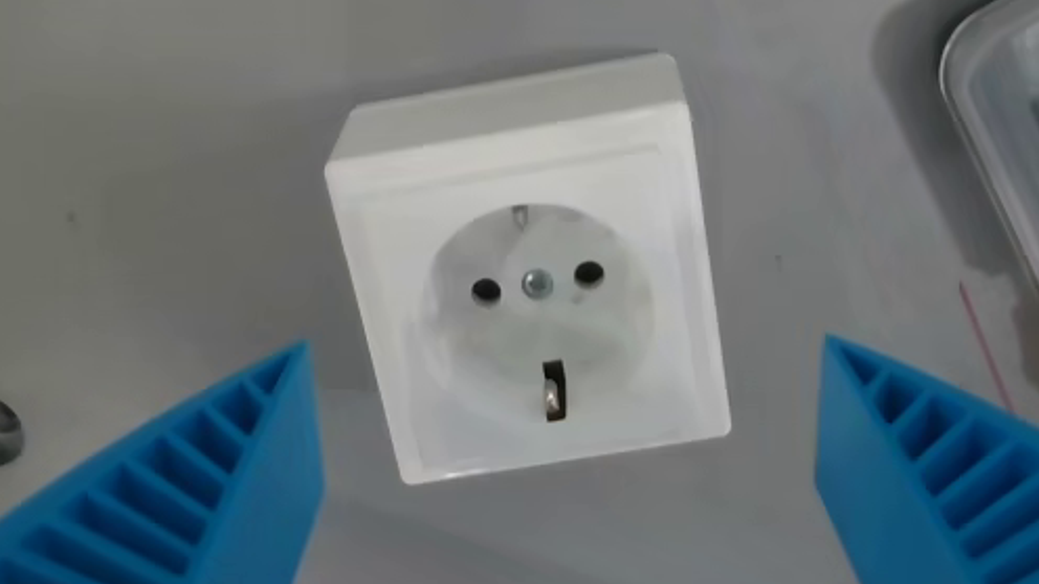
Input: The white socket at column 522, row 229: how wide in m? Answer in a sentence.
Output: The white socket at column 522, row 229 has a width of 0.060 m.
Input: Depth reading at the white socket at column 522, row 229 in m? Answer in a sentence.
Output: Along the camera's viewing axis, the white socket at column 522, row 229 is 0.226 m out.
